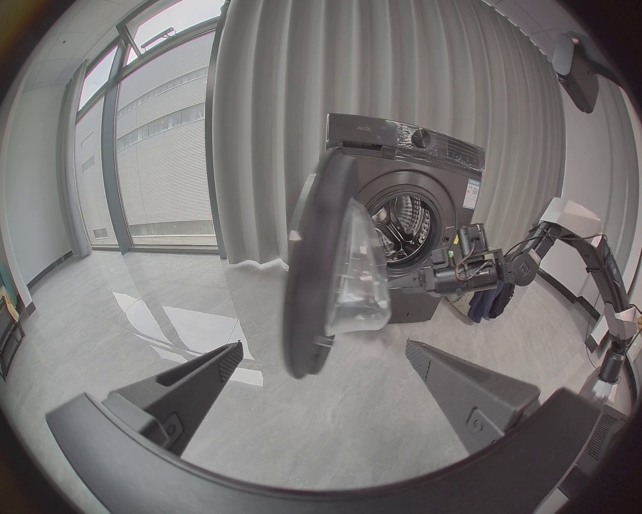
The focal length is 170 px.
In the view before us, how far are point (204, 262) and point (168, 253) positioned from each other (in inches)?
22.98

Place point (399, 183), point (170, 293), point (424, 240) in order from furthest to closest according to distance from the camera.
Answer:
point (170, 293)
point (424, 240)
point (399, 183)

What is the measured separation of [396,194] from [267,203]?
2.664 ft

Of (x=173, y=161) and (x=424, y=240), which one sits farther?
(x=173, y=161)

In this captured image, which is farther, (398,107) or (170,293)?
(170,293)

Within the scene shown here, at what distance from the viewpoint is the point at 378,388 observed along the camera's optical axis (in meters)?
0.528

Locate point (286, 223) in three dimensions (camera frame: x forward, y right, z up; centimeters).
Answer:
(107.7, -21.9, 21.3)

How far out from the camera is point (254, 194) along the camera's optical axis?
1.005m

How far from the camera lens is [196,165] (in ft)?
3.501

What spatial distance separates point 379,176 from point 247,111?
34.86 inches

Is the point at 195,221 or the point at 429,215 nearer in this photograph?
the point at 429,215

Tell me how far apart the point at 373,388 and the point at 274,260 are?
3.346 feet

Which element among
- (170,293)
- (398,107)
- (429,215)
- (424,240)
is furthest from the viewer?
(170,293)

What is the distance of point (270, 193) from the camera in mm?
1051

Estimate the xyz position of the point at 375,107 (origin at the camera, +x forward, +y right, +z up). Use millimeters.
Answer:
(813, 324, 888)

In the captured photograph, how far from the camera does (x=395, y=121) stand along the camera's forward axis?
429mm

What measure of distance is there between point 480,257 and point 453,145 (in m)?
0.451

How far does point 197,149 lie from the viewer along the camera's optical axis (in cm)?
100.8

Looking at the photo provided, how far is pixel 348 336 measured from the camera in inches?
29.67

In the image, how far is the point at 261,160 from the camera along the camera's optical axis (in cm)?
93.7

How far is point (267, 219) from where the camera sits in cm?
111.4

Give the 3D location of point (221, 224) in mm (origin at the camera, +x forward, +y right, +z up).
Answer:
(1076, -674, 218)

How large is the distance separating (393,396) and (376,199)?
2.290 feet
